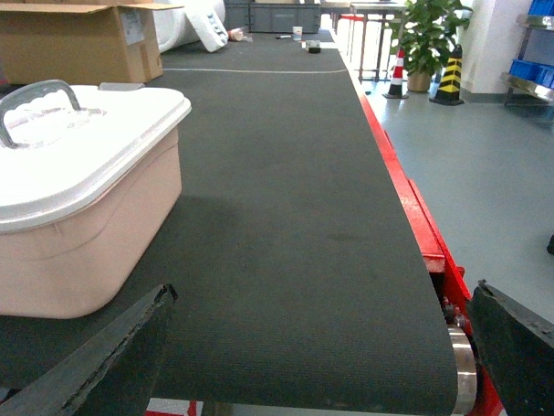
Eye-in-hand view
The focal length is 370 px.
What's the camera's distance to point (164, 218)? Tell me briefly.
Somewhere near 20.1 inches.

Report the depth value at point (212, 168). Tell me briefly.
Point (212, 168) sits about 27.1 inches away.

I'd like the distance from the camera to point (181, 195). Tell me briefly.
Looks like 23.6 inches.

